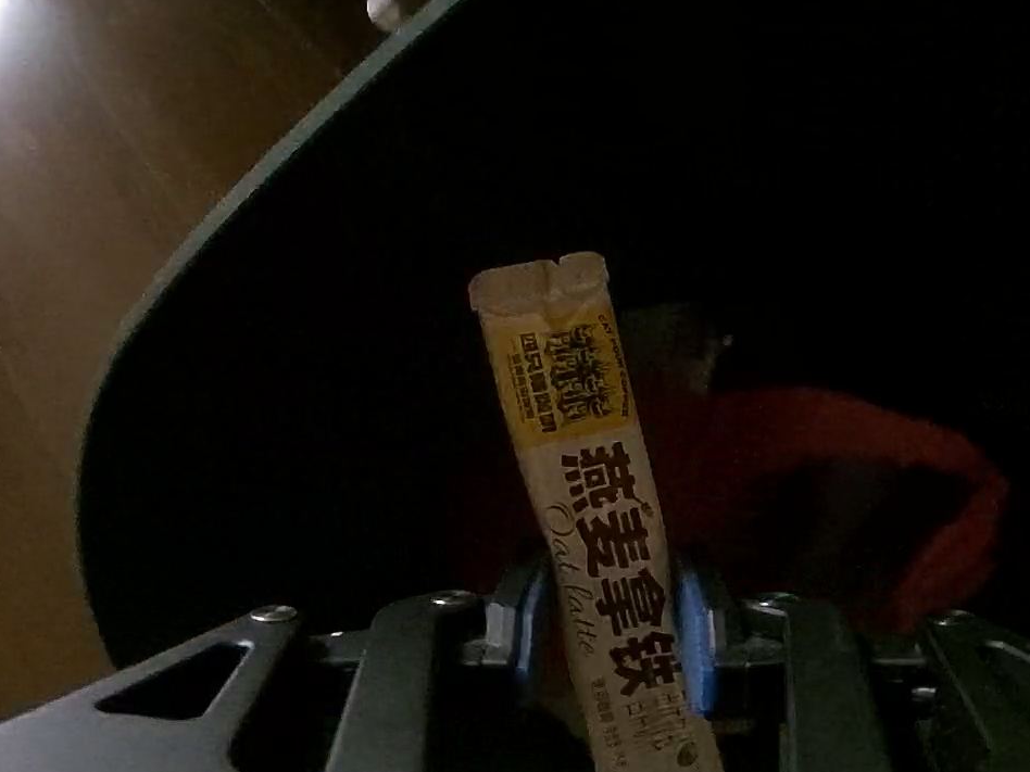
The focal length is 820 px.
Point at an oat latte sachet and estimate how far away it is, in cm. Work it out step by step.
Position in the image: (588, 510)
Opposite edges: (545, 542), (662, 514)
Apparent span = sqrt((662 - 545)^2 + (542 - 514)^2) = 120 px
Physical span ≈ 2.0 cm
Depth = focal length * physical span / apparent span = 820 * 2.0 / 120 = 13.7 cm
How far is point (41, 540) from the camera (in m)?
0.32
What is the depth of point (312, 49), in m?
0.47
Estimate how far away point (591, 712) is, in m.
0.14
